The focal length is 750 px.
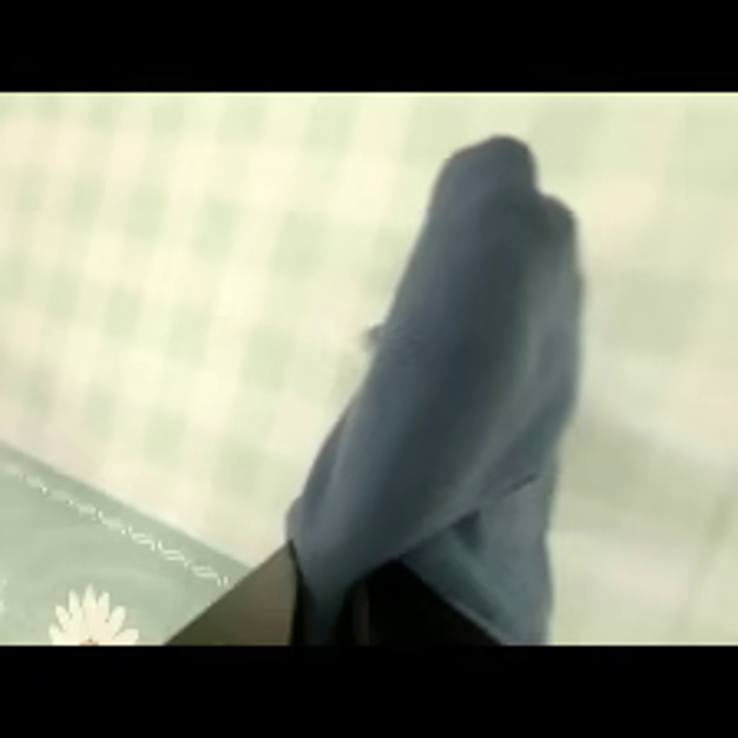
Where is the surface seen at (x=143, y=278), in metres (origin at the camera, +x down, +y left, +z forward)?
(-0.101, 0.136, 0.579)

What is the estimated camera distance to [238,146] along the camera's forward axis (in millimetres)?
521

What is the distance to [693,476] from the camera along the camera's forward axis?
363 millimetres

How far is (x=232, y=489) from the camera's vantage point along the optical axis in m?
0.528

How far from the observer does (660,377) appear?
14.69 inches

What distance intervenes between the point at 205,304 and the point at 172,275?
1.63 inches

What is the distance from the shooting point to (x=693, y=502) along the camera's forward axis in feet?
1.192

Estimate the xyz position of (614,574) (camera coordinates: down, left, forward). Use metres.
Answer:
(0.084, -0.149, 0.383)

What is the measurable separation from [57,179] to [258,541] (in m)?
0.355

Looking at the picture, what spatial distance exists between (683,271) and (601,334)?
0.047 m

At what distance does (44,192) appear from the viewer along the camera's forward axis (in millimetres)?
644

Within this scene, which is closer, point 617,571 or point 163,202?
point 617,571

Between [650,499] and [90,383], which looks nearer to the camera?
[650,499]

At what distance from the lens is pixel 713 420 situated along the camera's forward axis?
0.360 meters

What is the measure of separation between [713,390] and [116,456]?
16.68 inches

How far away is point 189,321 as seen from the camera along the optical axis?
21.71 inches

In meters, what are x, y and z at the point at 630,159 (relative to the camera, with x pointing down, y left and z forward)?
(-0.125, -0.155, 0.379)

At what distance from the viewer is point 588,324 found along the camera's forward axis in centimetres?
39.3

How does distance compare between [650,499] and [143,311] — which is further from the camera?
[143,311]

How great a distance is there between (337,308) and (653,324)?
0.611 ft

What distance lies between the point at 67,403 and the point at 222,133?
257 mm
